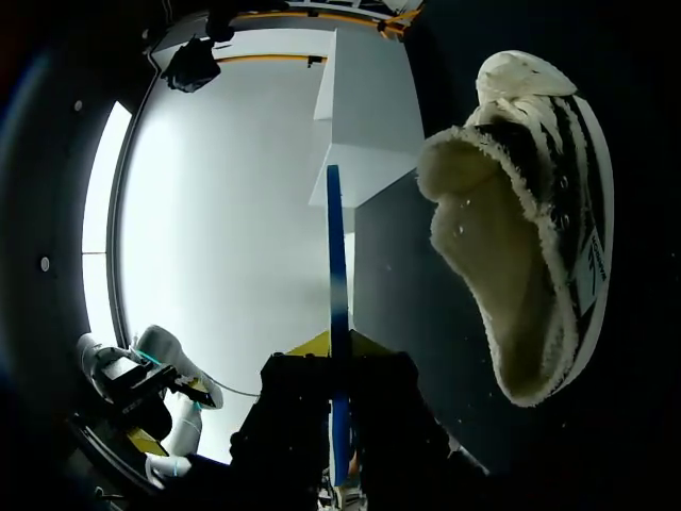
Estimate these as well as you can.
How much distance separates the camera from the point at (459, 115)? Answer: 0.21 m
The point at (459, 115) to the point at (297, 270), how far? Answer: 1.35 m
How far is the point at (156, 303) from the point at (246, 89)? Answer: 1.78 m
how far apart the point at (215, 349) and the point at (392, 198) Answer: 1.60 m
